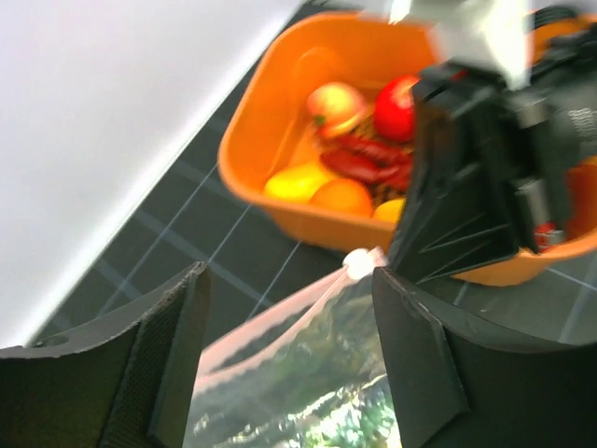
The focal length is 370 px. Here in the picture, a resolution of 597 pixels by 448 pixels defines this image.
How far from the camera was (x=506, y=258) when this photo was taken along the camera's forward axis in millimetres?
205

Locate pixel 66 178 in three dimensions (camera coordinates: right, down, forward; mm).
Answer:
(-349, -71, 544)

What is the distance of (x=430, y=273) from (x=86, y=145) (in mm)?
538

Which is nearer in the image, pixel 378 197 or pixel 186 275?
pixel 186 275

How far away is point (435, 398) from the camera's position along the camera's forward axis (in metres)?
0.085

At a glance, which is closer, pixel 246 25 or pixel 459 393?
pixel 459 393

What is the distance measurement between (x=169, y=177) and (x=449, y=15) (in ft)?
1.909

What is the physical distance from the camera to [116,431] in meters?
0.071

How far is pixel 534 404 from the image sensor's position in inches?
2.14

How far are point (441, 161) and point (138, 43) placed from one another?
54.6 cm

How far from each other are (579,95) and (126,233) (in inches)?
24.68

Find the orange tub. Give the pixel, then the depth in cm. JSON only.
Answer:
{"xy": [253, 122], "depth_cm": 45.8}

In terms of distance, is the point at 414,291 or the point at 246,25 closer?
the point at 414,291

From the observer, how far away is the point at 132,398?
0.078 meters

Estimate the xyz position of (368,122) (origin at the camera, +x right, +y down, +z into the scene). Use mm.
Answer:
(102, -152, 538)

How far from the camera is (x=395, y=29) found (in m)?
0.441

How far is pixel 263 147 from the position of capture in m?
0.487

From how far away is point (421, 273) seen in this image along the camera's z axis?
220mm
